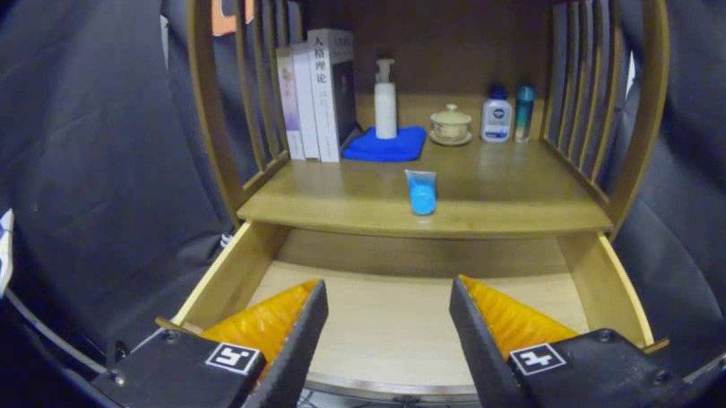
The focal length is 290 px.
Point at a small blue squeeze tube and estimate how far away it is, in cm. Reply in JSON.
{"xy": [420, 179], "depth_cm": 37.8}
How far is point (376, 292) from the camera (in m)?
0.362
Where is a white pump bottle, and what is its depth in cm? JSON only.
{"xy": [384, 87], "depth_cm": 54.2}
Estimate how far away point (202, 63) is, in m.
0.260
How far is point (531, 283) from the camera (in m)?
0.351
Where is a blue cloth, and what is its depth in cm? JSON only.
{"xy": [397, 150], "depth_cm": 50.6}
